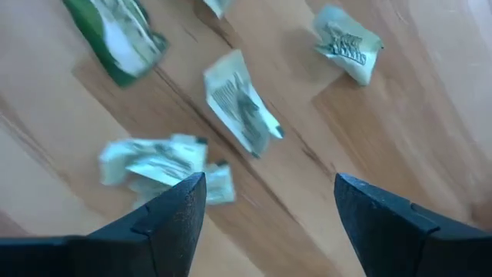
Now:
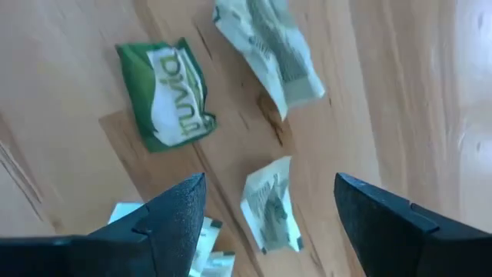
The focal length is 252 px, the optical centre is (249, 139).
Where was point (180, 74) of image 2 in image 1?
[119, 5]
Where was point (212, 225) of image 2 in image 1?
[198, 141]
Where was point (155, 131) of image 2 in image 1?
[116, 62]
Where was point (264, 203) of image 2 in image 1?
[234, 104]
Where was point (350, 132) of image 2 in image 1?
[290, 15]
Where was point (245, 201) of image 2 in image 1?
[210, 98]
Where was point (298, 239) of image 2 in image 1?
[277, 127]
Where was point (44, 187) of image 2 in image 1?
[45, 145]
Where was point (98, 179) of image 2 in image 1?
[86, 125]
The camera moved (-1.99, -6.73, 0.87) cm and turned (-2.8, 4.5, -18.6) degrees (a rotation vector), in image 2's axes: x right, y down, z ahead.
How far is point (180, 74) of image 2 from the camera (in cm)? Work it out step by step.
Match in image 1: (119, 5)
Lens distortion: small
Without the rotation = (119, 5) rotated by (2.8, -4.5, 18.6) degrees = (145, -57)
Disparity in y = -57 - 74 = -131 px
Pixels from centre = -57 - 139 = -196 px
Depth = (focal length * move down - pixels from centre * move ahead) / disparity = (252 * (-6.73) - (-196) * 0.87) / (-131) = (-1695.96 - (-170.52)) / (-131) = -1525.44 / (-131) = 11.6 cm
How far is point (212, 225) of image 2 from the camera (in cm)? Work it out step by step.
Match in image 1: (198, 141)
Lens distortion: small
Without the rotation = (198, 141) rotated by (2.8, -4.5, 18.6) degrees = (181, 109)
Disparity in y = 109 - 225 = -116 px
Pixels from centre = 109 - 139 = -30 px
Depth = (focal length * move down - pixels from centre * move ahead) / disparity = (252 * (-6.73) - (-30) * 0.87) / (-116) = (-1695.96 - (-26.1)) / (-116) = -1669.86 / (-116) = 14.4 cm
